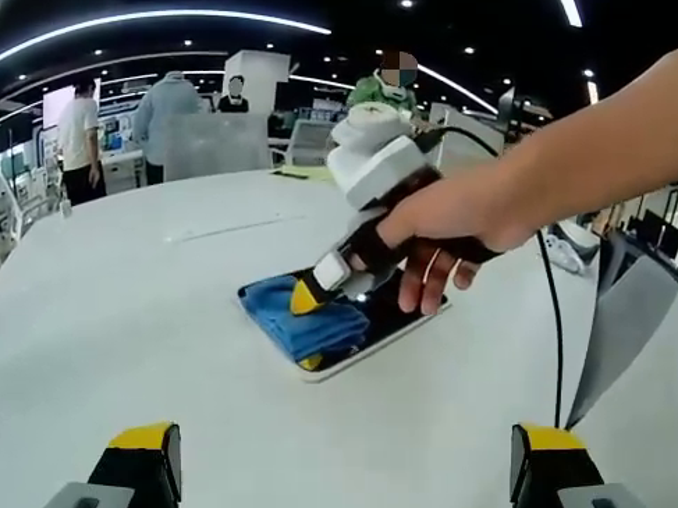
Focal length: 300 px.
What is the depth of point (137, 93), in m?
3.861
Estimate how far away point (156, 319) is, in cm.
28.4
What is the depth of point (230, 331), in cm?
28.6
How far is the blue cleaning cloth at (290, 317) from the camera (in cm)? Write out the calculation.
Actual span ≈ 12.0 cm
Edge pixels: (244, 294), (350, 347)
Apparent span = √((350 − 244)² + (347 − 294)²) = 119 px
Distance from the camera = focal length × actual span / apparent span = 300 × 12.0 / 119 = 30.3 cm
